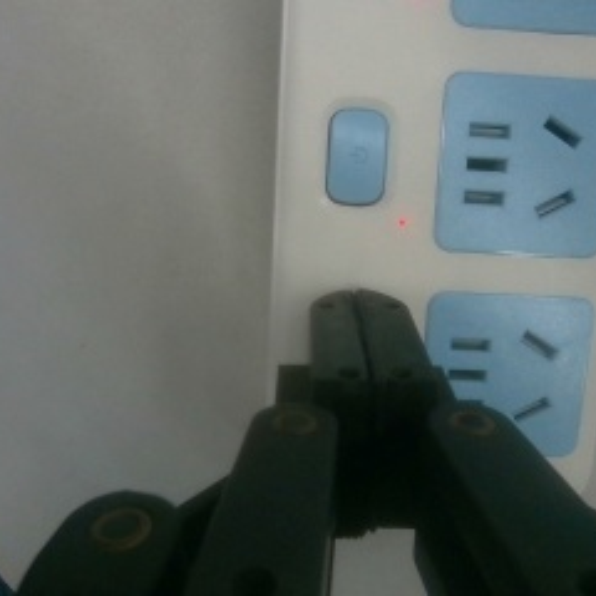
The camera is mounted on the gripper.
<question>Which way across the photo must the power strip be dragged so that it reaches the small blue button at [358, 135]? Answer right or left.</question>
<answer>left</answer>
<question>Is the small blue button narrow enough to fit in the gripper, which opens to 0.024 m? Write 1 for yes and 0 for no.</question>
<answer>1</answer>
